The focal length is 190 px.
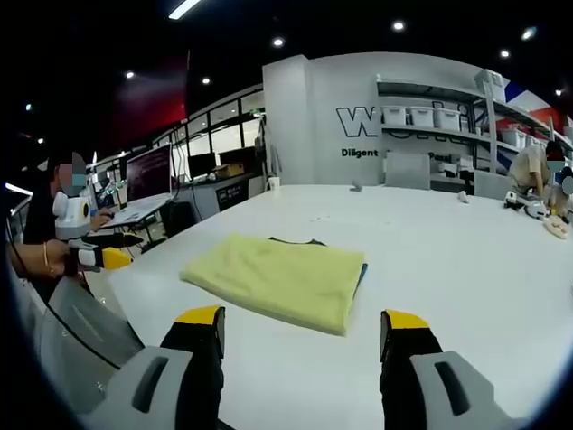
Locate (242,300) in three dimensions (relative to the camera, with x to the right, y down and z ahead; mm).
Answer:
(-81, 156, 320)

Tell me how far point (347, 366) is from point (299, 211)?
0.753 meters

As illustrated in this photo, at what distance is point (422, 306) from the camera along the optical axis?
0.786ft

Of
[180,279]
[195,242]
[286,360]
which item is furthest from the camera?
[195,242]

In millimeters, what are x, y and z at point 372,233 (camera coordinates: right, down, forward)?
(282, 59, 581)

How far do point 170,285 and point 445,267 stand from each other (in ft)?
2.130

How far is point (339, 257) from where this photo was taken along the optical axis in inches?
16.44

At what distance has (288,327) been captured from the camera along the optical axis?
25.4cm

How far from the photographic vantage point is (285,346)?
8.58 inches

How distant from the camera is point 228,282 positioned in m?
0.374

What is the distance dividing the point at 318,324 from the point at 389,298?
142mm

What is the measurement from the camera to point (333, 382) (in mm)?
153

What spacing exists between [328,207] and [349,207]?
0.105 meters

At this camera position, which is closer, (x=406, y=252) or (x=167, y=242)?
(x=406, y=252)

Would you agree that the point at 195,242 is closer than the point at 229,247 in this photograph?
No

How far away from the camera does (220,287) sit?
0.354 metres

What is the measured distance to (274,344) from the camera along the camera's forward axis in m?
0.222

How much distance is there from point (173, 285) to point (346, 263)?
39.9 cm

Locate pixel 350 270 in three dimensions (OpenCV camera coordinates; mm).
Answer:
(131, 114, 366)

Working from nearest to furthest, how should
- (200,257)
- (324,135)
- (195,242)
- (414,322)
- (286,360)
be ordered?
(414,322) → (286,360) → (200,257) → (195,242) → (324,135)

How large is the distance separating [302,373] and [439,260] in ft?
1.376

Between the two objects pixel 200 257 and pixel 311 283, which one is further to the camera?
pixel 200 257

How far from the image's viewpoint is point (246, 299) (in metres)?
0.320
